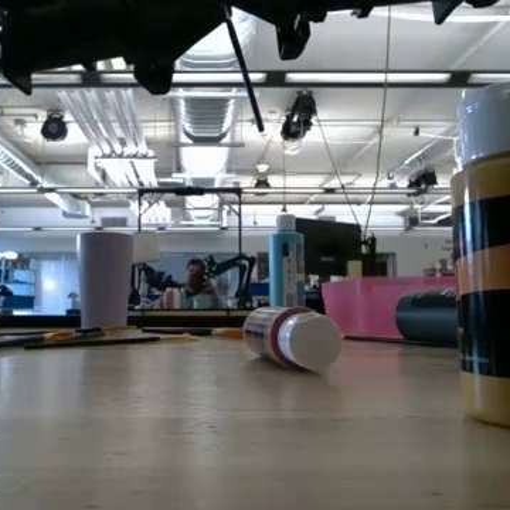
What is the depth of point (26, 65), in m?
0.440
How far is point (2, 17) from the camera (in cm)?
44.6
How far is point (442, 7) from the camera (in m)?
0.406
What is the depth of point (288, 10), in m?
0.431
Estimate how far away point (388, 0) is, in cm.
40.9
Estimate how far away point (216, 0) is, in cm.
39.7
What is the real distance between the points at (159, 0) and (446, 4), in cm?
24.8
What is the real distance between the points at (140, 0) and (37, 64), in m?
0.126
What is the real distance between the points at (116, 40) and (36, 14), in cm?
7.8
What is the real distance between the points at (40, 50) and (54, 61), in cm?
1.6
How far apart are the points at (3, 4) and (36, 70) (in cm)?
6.6
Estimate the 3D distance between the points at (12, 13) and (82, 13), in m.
0.071
